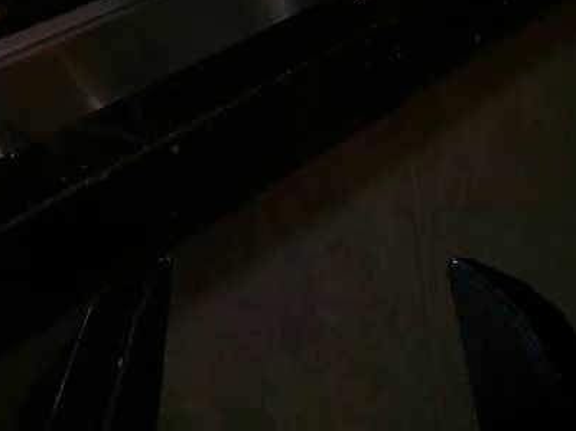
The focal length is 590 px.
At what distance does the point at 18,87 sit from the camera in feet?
1.959

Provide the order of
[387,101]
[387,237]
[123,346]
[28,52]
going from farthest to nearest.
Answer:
[28,52] > [387,237] > [387,101] > [123,346]

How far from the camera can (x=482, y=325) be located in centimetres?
9.9

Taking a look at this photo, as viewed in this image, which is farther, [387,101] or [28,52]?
[28,52]

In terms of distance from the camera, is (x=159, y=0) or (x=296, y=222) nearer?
(x=296, y=222)

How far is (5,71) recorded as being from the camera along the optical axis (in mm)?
591

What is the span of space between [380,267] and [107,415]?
0.344m

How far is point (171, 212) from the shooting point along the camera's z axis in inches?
10.00

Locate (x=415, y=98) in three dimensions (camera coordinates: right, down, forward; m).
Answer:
(0.079, -0.073, 0.366)

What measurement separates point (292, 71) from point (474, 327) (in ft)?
0.639

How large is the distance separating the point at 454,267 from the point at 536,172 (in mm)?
425

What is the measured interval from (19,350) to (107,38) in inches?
18.88

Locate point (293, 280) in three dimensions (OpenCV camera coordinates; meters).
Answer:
(0.003, 0.038, 0.354)

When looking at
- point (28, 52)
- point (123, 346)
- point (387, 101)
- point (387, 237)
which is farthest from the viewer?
point (28, 52)

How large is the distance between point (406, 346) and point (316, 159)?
202 millimetres

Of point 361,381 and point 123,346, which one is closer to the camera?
point 123,346

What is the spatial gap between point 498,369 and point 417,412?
451 mm

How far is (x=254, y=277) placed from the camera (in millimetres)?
332

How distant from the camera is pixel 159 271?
3.86 inches

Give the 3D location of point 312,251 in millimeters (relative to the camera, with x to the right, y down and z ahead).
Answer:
(14, 21, 355)

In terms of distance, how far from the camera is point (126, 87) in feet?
2.170

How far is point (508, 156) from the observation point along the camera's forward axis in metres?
0.460

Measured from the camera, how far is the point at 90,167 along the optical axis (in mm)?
234
